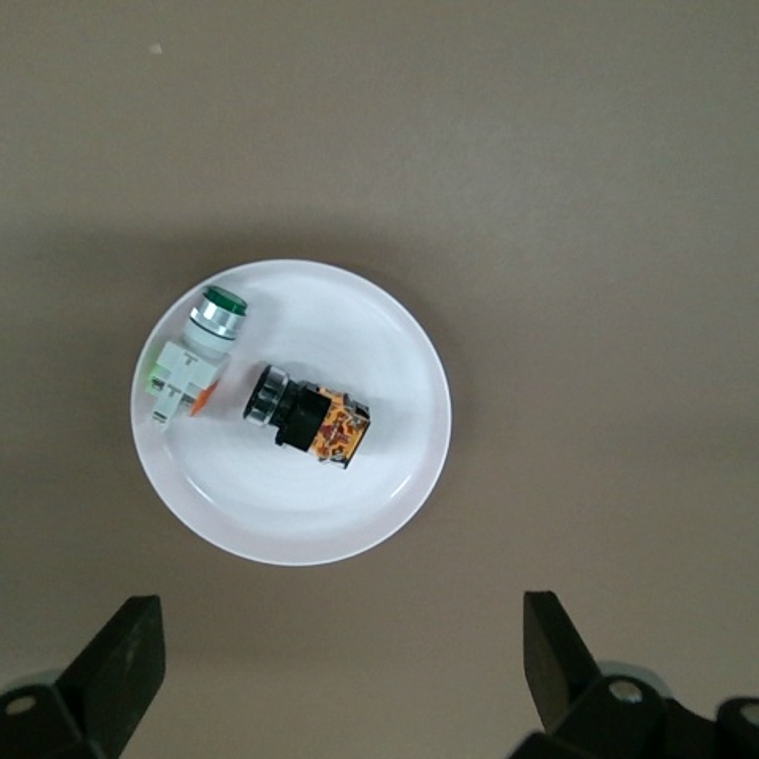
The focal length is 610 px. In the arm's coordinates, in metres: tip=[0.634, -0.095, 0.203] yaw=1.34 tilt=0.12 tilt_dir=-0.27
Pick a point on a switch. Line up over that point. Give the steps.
Switch: pixel (309, 415)
Going straight down, the gripper lands at: (361, 411)
Gap right in the picture ≈ -0.029 m
Gap up in the picture ≈ 0.001 m
Picture right, in the arm's axes = (cos(yaw), sin(yaw)) = (cos(1.34), sin(1.34)) = (0.229, 0.973)
Picture up, in the arm's axes = (-sin(yaw), cos(yaw)) = (-0.973, 0.229)
Move = gap right × picture right + gap up × picture up = -0.029 × (0.229, 0.973) + 0.001 × (-0.973, 0.229) = (-0.008, -0.028) m
New position = tip + move = (0.634, -0.095) + (-0.008, -0.028) = (0.626, -0.123) m
Length of the move = √((-0.008)² + (-0.028)²) = 0.029 m
Lined up before the move (within 0.02 m)? 0.029 ≥ 0.02, so no
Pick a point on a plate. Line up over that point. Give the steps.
Plate: pixel (271, 506)
Going straight down, the gripper lands at: (361, 411)
Gap right in the picture ≈ -0.059 m
Gap up in the picture ≈ -0.067 m
Picture right, in the arm's axes = (cos(yaw), sin(yaw)) = (cos(1.34), sin(1.34)) = (0.229, 0.973)
Picture up, in the arm's axes = (-sin(yaw), cos(yaw)) = (-0.973, 0.229)
Move = gap right × picture right + gap up × picture up = -0.059 × (0.229, 0.973) + (-0.067) × (-0.973, 0.229) = (0.052, -0.073) m
New position = tip + move = (0.634, -0.095) + (0.052, -0.073) = (0.686, -0.168) m
Length of the move = √(0.052² + (-0.073)²) = 0.090 m
Lined up before the move (within 0.02 m)? 0.090 ≥ 0.02, so no
